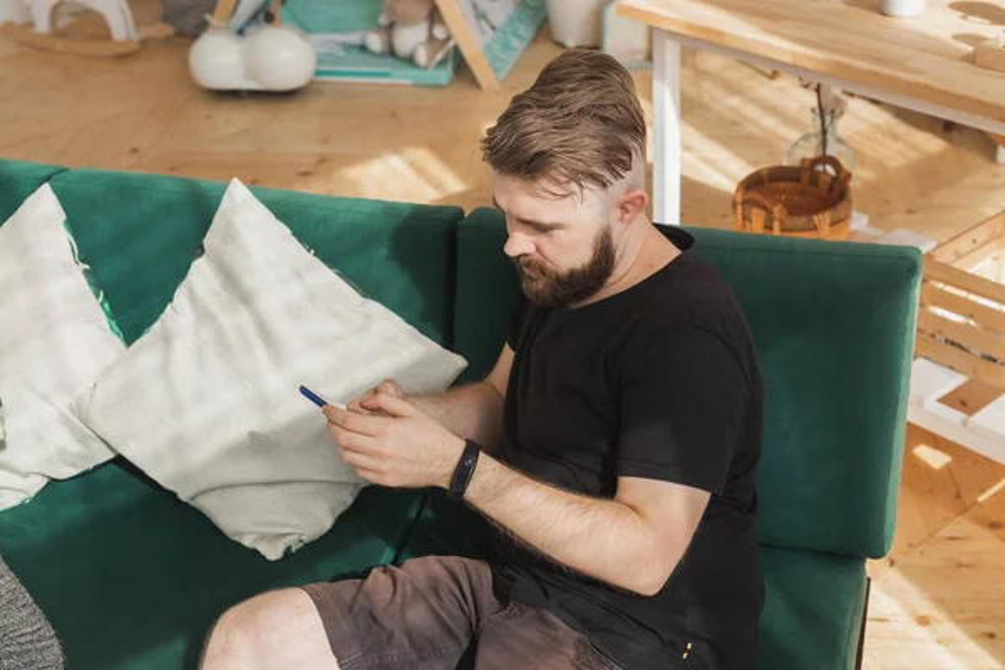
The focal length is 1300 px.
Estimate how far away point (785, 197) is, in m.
3.033
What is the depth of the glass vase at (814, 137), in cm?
333.6
